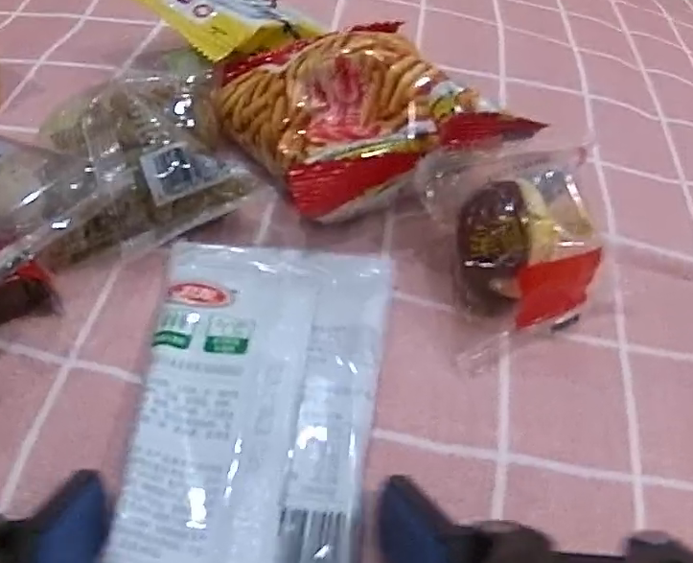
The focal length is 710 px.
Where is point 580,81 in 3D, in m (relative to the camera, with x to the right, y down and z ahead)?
(0.110, -0.092, 0.311)

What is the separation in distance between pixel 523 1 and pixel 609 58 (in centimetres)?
6.4

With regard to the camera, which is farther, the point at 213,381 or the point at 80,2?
the point at 80,2

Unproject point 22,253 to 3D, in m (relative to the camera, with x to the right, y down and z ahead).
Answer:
(-0.084, -0.008, 0.173)

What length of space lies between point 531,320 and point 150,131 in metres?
0.123

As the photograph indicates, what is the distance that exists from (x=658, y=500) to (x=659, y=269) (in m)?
0.089

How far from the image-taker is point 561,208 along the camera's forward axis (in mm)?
195

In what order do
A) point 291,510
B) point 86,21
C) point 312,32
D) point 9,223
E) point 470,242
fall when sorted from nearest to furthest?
point 291,510, point 9,223, point 470,242, point 312,32, point 86,21

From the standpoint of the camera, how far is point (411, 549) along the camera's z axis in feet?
0.371

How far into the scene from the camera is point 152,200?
0.198 m

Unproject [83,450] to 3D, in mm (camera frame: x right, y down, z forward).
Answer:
(-63, 41, 163)

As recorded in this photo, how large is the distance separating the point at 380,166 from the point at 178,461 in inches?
3.84

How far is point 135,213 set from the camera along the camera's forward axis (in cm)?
19.8

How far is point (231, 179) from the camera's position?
203 millimetres

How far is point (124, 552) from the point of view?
0.142 m

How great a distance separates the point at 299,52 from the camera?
22.7cm

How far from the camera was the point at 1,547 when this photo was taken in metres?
0.086

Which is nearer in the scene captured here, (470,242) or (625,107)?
(470,242)

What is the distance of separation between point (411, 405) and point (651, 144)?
0.178 meters

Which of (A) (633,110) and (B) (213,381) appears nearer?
(B) (213,381)

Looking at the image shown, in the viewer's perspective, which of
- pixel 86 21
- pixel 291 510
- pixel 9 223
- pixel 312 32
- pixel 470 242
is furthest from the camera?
pixel 86 21

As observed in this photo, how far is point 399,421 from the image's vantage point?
180 mm
